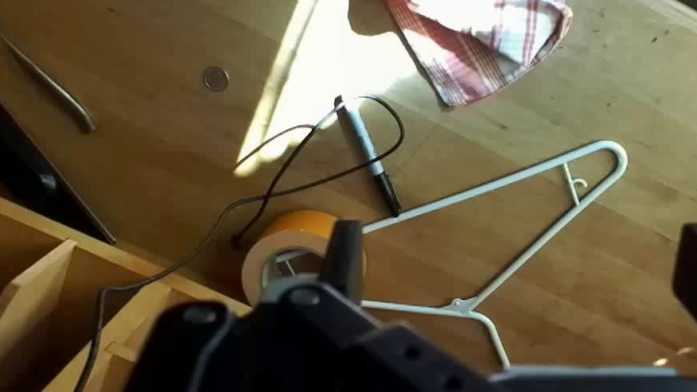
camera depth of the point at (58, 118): 62.5 centimeters
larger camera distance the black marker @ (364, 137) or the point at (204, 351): the black marker @ (364, 137)
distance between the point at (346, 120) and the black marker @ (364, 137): 2.4 centimeters
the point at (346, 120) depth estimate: 57.1 centimeters
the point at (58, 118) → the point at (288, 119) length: 23.9 centimeters
